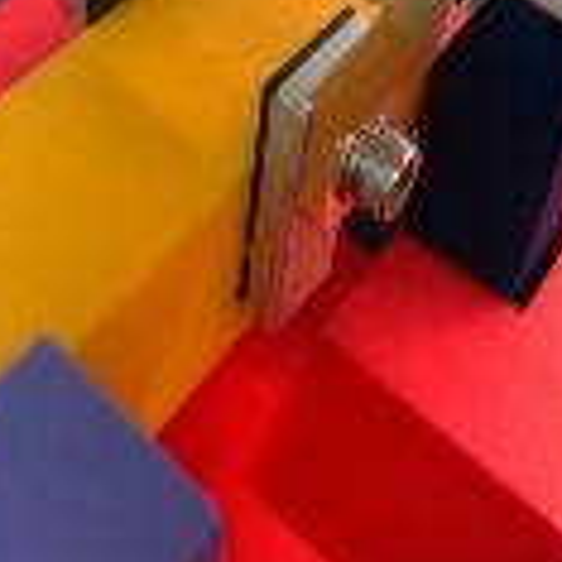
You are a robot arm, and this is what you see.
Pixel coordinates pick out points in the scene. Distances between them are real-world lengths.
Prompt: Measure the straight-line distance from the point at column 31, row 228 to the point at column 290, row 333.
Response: Around 8.7 centimeters, point to point.

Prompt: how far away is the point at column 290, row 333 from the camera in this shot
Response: Close to 18.3 centimeters.

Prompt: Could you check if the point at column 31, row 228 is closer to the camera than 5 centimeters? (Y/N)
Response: N

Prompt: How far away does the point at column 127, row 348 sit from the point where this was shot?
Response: Its depth is about 10.9 centimeters.

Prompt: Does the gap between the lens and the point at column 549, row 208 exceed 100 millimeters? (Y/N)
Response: Y

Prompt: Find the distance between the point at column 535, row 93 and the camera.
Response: I'd say 15.6 centimeters.

